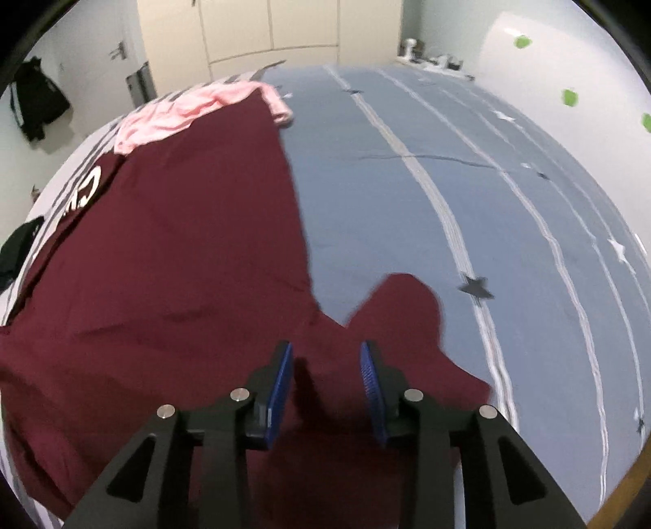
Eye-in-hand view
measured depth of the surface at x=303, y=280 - 18.2 centimetres.
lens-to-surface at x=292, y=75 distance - 56.9 centimetres.
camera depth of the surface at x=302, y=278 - 18.3 centimetres.
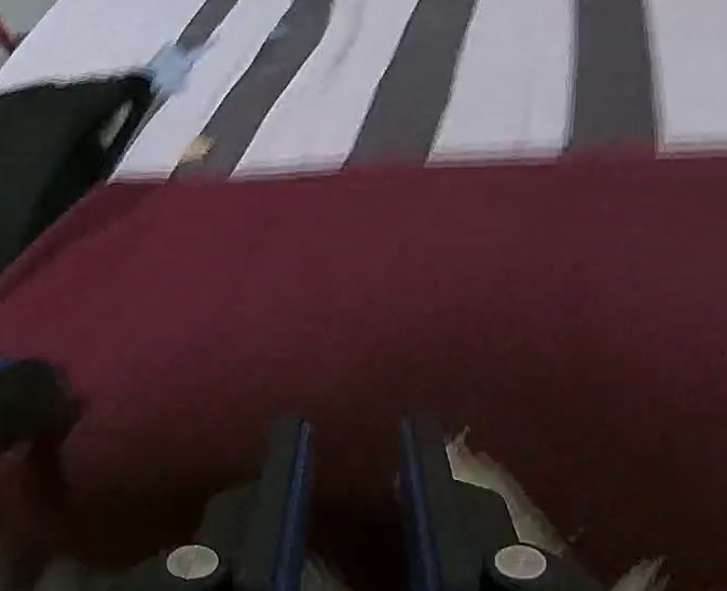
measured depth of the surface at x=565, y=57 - 30.3 centimetres.
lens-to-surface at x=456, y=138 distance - 29.1 centimetres.
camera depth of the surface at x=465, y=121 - 29.8 centimetres.
